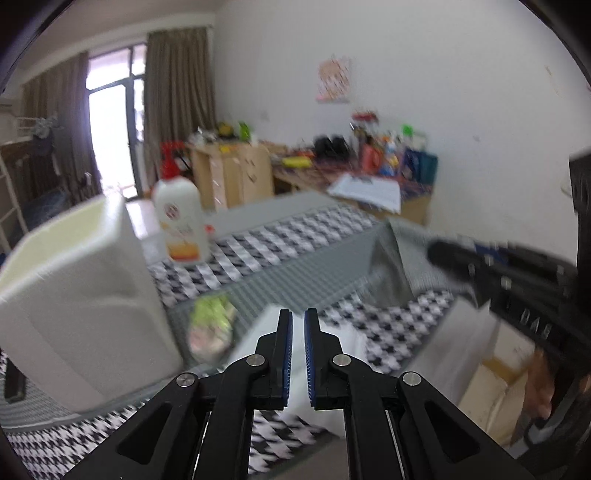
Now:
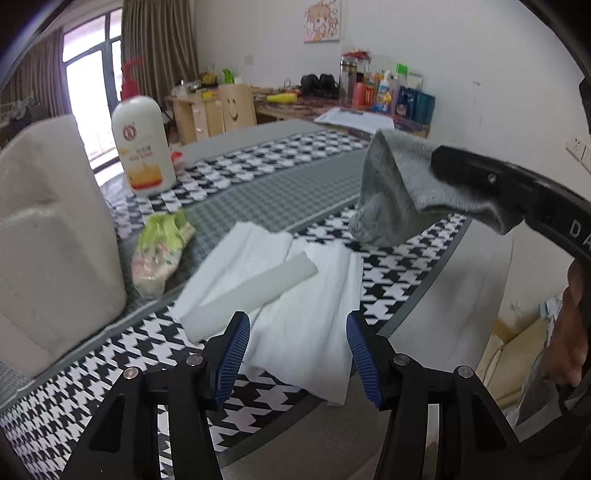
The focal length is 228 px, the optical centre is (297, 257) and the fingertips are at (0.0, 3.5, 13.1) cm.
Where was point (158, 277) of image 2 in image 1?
[213, 350]
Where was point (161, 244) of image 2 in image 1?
[213, 323]
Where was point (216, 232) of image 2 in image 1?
[251, 309]
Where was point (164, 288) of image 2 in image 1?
[218, 359]
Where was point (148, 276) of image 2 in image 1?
[205, 348]
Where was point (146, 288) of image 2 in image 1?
[203, 357]
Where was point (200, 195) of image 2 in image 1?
[235, 274]
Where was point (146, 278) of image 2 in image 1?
[202, 350]
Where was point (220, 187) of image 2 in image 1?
[252, 269]
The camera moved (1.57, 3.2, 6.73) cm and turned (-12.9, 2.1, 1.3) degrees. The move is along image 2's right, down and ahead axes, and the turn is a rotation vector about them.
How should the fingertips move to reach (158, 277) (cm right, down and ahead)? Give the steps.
Same point in image 1: (213, 350)
Lens distortion: too large to triangulate
Depth by eye ≈ 15.2 cm
Right of the camera ≈ -10.7 cm
Down from the camera ≈ 1.6 cm
From the fingertips = (right, down, depth) − fingertips = (-10.7, 1.6, 15.2) − (0.0, 3.5, 13.1) = (-10.7, -1.9, 2.1) cm
If I closed now, would that point be between the fingertips? no
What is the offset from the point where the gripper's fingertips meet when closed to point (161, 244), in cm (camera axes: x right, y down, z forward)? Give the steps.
Same point in image 1: (213, 323)
Lens distortion: too large to triangulate
Depth by eye ≈ 16.4 cm
Right of the camera ≈ -11.2 cm
Down from the camera ≈ -1.1 cm
From the fingertips = (right, down, depth) − fingertips = (-11.2, -1.1, 16.4) − (0.0, 3.5, 13.1) = (-11.2, -4.6, 3.3) cm
If I closed now, would that point be between the fingertips? no
